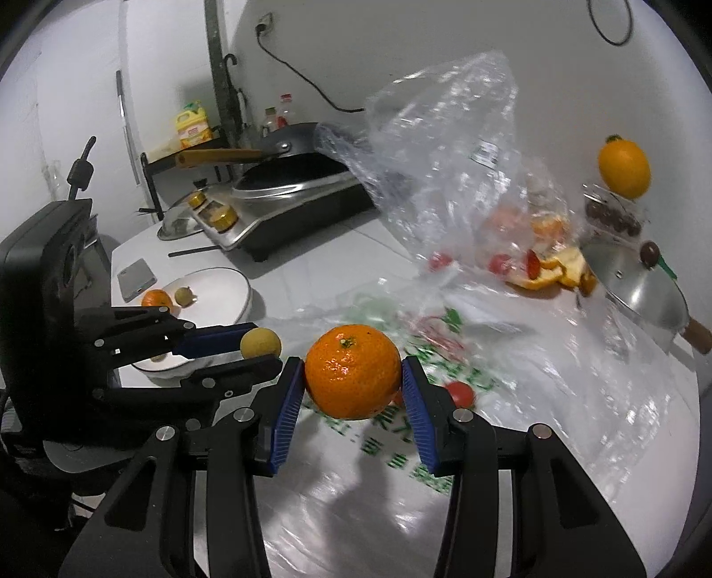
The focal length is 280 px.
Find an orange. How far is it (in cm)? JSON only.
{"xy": [352, 368], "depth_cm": 10.6}
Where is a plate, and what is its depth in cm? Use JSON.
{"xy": [221, 290], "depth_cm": 32.8}
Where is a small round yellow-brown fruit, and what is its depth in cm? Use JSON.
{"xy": [258, 342], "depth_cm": 16.2}
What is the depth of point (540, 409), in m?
0.153
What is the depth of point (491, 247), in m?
0.277
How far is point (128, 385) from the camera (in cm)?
22.4
